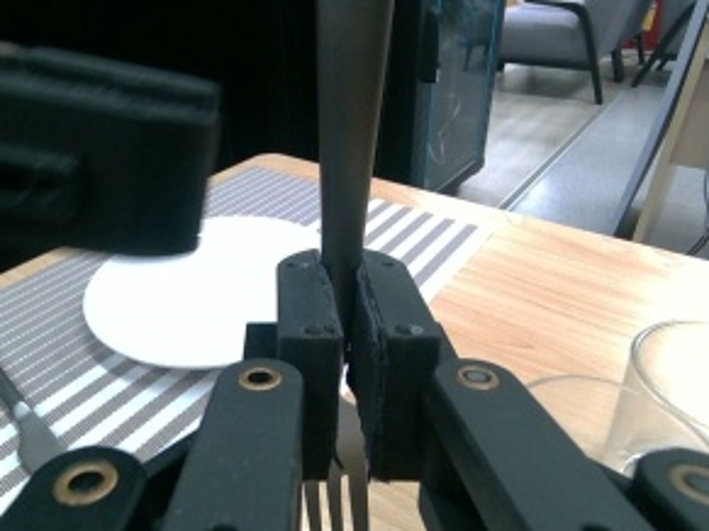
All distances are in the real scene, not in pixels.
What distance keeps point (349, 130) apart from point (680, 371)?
0.827ft

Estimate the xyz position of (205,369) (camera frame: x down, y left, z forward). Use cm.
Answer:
(6.8, 9.8, 34.0)

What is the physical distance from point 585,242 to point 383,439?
1.504 feet

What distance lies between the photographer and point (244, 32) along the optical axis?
1404mm

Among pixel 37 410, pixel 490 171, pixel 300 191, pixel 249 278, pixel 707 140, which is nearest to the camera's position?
pixel 37 410

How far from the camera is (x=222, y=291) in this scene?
410 millimetres

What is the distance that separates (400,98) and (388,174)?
0.223 meters

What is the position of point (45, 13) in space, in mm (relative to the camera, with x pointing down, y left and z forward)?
(-493, 601, 960)

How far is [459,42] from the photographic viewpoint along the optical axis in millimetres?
1661

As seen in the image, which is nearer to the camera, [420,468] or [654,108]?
[420,468]

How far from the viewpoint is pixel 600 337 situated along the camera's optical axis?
378 millimetres

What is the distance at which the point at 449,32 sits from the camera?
5.189ft

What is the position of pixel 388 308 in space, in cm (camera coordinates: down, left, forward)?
(0.6, -0.5, 7.9)

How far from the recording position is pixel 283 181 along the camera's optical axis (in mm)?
599

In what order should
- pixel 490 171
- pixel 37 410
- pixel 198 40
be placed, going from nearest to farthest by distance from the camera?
pixel 37 410 → pixel 198 40 → pixel 490 171

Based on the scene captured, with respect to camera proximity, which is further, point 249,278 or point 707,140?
point 707,140

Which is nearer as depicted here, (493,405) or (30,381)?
(493,405)

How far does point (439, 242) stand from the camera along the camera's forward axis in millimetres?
484

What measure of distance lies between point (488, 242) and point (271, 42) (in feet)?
3.817

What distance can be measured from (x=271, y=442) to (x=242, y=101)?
5.111 feet

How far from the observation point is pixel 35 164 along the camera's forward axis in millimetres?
73

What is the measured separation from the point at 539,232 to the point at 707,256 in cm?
150.2

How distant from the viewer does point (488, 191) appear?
2.119 meters
